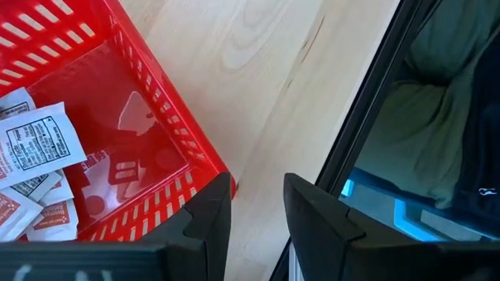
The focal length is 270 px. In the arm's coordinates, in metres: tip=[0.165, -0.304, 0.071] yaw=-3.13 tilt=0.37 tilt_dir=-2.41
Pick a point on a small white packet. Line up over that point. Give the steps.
Small white packet: pixel (59, 194)
Spot straight below the gripper: (223, 159)
Error right in the picture ≈ -0.093 m
Error up in the picture ≈ -0.013 m
Picture right, in the arm's axes = (cos(yaw), sin(yaw)) = (cos(-3.13), sin(-3.13)) = (-1.000, -0.012)
Picture up, in the arm's axes = (-sin(yaw), cos(yaw)) = (0.012, -1.000)
Move = error right × picture right + error up × picture up = -0.093 × (-1.000, -0.012) + (-0.013) × (0.012, -1.000) = (0.093, 0.014) m
New position = tip + move = (0.165, -0.304) + (0.093, 0.014) = (0.258, -0.290) m
Distance to move = √(0.093² + 0.014²) = 0.094 m
Lined up already (within 0.02 m)? 0.094 ≥ 0.02, so no
